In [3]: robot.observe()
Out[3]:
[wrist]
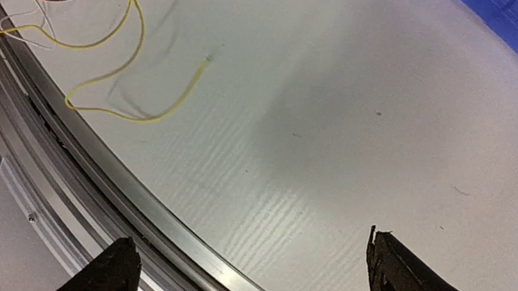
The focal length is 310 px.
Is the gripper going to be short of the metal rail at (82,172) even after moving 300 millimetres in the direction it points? no
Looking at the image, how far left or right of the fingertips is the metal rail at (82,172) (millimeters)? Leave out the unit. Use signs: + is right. -157
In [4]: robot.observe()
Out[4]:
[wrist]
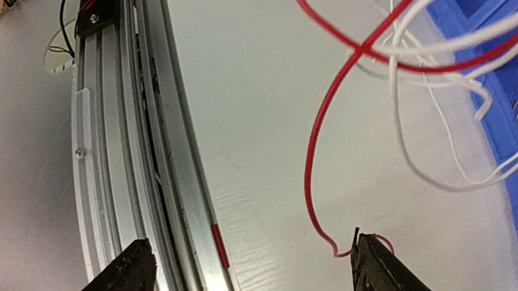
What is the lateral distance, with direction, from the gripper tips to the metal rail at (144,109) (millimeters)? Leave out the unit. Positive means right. -116
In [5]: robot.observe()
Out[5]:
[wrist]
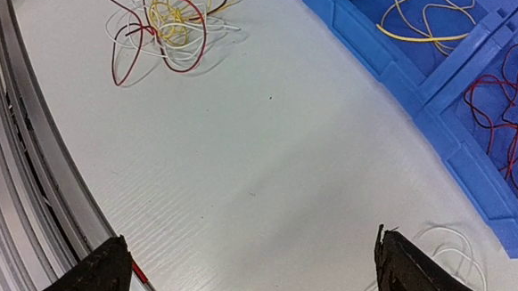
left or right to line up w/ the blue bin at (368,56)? right
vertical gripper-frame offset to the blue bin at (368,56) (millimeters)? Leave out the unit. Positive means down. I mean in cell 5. -14
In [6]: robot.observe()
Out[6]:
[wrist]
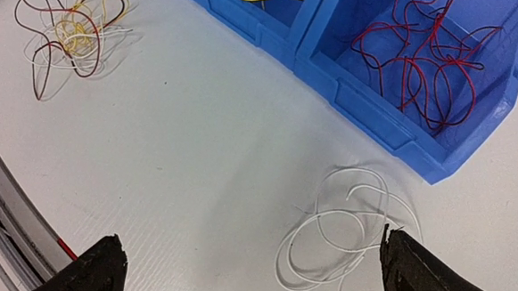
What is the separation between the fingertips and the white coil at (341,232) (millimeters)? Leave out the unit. 154
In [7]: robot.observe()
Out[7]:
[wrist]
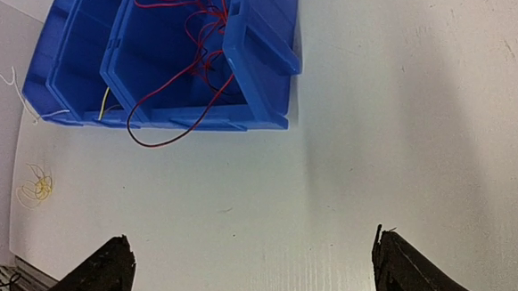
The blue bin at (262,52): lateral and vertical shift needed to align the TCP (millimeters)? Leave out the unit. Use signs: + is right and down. [9, -17]
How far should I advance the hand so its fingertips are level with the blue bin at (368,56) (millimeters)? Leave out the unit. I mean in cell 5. 172
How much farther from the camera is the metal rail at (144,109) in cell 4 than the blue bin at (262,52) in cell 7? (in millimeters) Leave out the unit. 81
